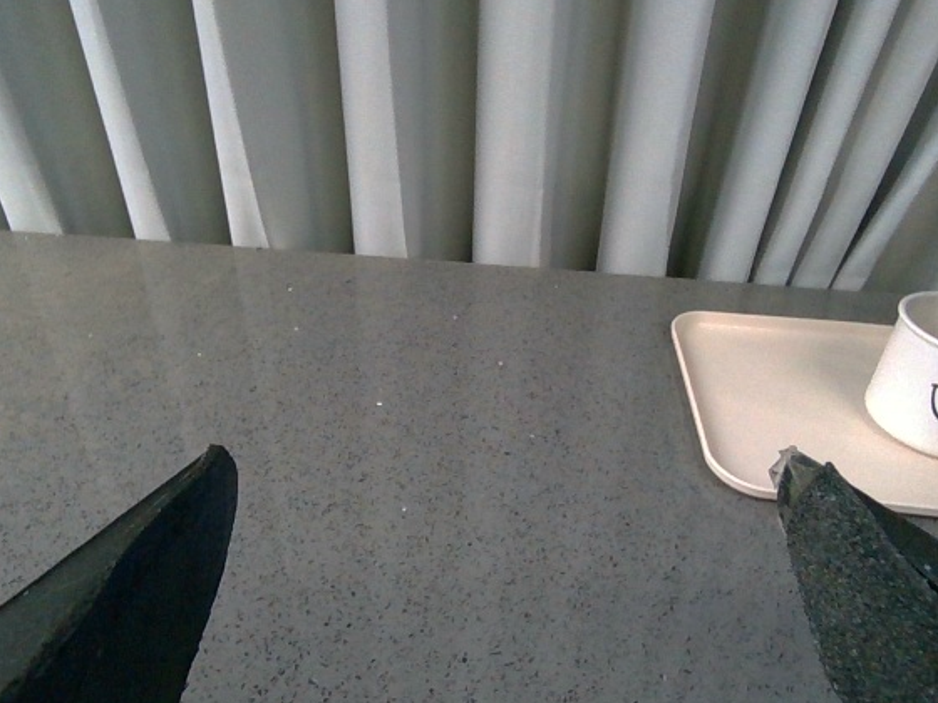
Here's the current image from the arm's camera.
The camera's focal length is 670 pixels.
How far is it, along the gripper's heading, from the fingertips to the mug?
26.7 cm
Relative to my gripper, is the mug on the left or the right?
Right
